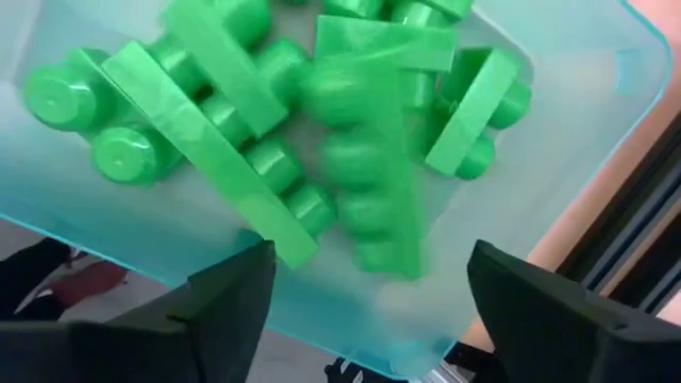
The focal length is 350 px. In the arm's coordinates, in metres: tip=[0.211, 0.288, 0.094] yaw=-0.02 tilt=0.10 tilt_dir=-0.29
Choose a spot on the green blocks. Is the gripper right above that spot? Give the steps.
Green blocks: pixel (351, 160)
Going straight down, the gripper lands at: (356, 195)
Error right in the image ≈ -0.002 m
Error up in the image ≈ 0.018 m
Image right, in the arm's axes = (cos(yaw), sin(yaw)) = (cos(-0.02), sin(-0.02)) = (1.000, -0.020)
Image up, in the arm's axes = (-sin(yaw), cos(yaw)) = (0.020, 1.000)
Move = error right × image right + error up × image up = -0.002 × (1.000, -0.020) + 0.018 × (0.020, 1.000) = (-0.002, 0.018) m
Target = tip + move = (0.211, 0.288) + (-0.002, 0.018) = (0.209, 0.306) m
Length of the move = √((-0.002)² + 0.018²) = 0.018 m
Lined up (within 0.02 m)? 0.018 < 0.02, so yes
